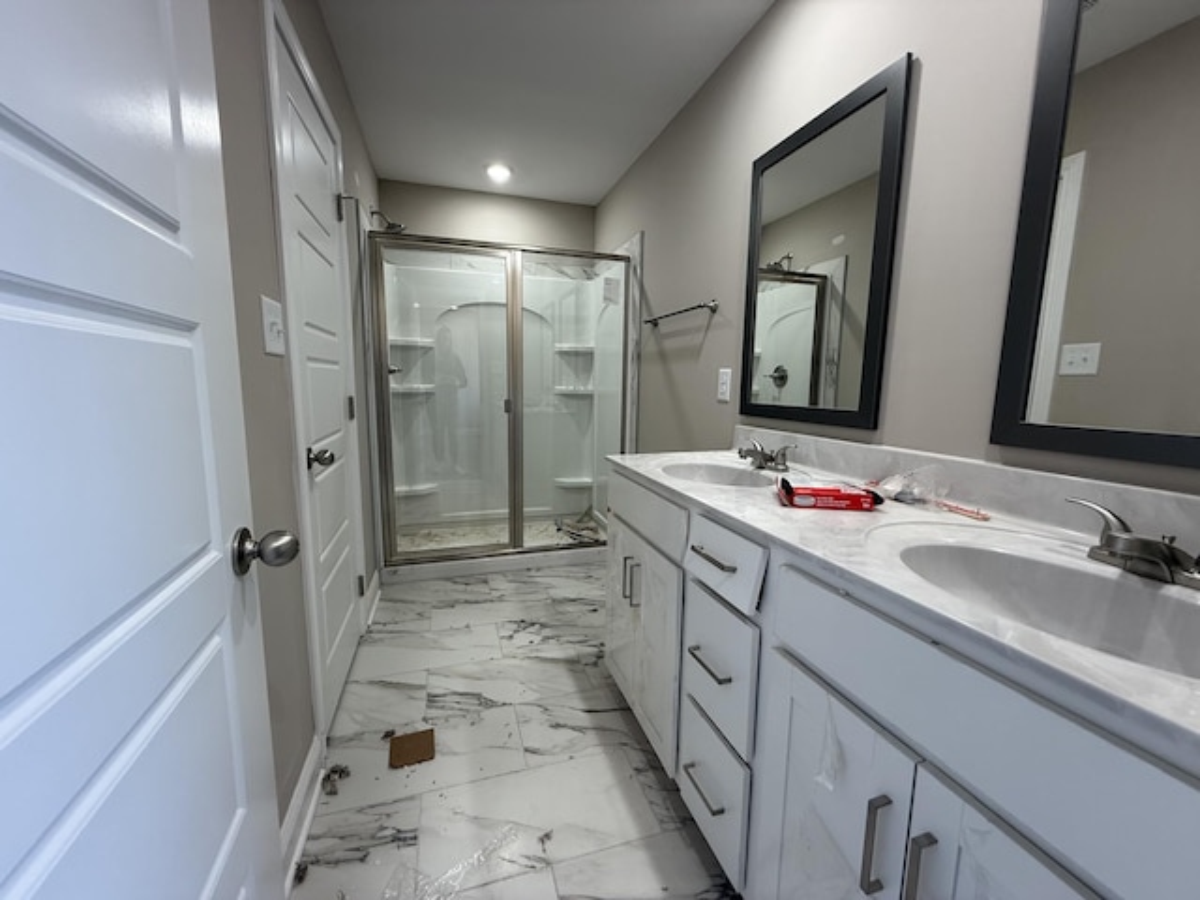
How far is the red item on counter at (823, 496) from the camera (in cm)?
106.5
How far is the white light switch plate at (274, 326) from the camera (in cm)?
113.6
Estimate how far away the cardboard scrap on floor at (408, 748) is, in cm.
150.0
